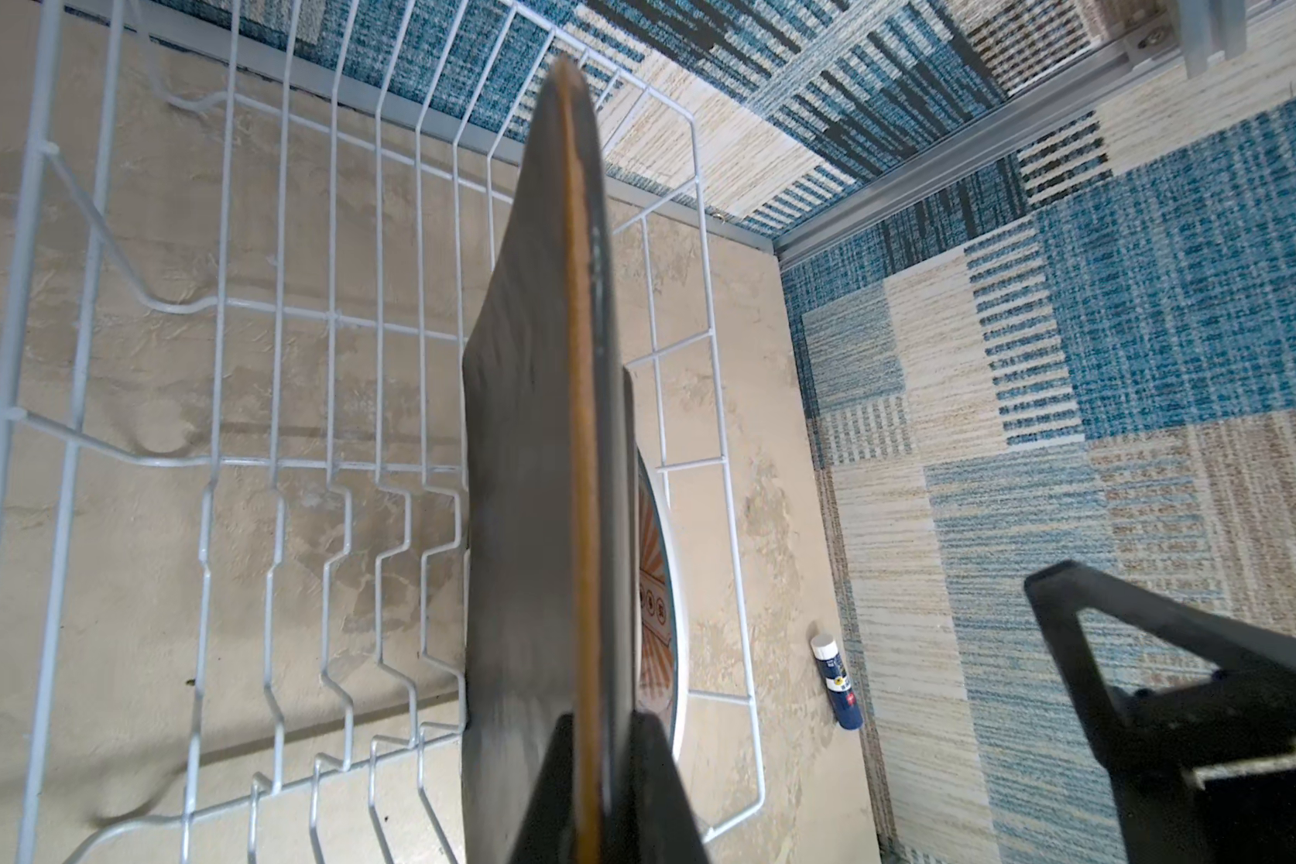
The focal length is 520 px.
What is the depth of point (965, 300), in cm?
55.8
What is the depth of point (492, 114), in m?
0.421
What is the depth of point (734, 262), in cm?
59.9
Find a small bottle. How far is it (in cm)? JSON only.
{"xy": [824, 646], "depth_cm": 55.5}
